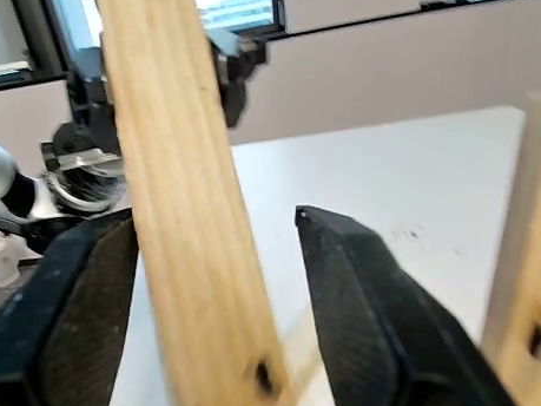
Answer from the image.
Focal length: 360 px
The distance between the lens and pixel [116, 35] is 10.5 centimetres.
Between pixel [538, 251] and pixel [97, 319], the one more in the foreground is pixel [97, 319].
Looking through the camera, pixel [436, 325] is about 6.2 centimetres away.
